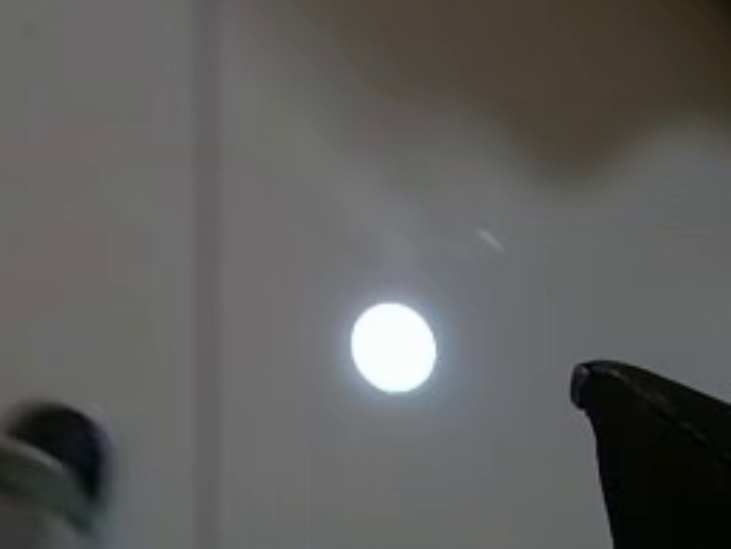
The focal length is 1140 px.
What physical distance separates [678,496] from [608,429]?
0.63 inches

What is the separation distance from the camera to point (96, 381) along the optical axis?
24.63 inches

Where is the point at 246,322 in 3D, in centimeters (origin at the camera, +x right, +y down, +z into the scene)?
(-6.9, 2.7, 65.0)

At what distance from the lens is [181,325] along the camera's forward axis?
640 mm

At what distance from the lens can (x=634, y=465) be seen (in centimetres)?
11.1

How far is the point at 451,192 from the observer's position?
693 mm

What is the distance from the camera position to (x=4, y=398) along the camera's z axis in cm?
61.1

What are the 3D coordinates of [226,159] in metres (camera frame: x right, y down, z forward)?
(-0.081, -0.067, 0.653)

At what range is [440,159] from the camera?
0.69m

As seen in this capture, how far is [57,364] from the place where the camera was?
62.0cm

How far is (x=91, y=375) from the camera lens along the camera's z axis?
2.051 feet

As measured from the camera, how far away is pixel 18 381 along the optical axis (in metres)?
0.61

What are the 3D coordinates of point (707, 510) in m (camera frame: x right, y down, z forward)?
(0.026, 0.018, 0.097)
